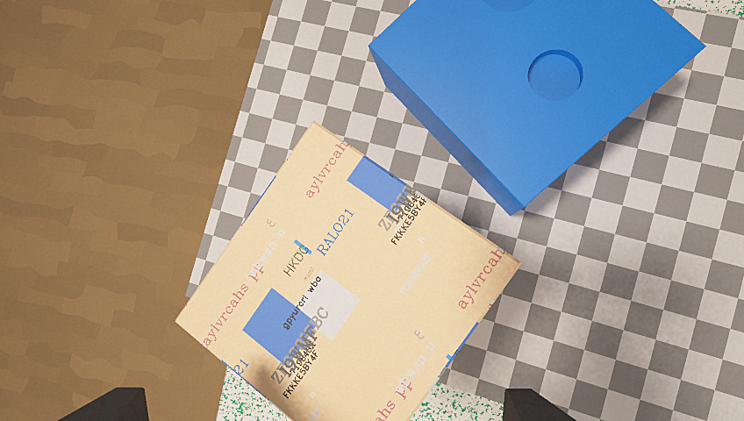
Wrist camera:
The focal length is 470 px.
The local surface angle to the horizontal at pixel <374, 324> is 0 deg.
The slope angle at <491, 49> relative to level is 0 deg.
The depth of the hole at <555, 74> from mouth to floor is 0.7 centimetres.
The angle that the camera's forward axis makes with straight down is 11 deg.
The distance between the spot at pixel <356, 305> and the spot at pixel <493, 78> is 18.5 centimetres.
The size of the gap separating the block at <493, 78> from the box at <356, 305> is 3.4 centimetres.
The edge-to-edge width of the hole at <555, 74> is 2.9 centimetres.
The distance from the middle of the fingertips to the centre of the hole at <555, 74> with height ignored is 15.5 centimetres.
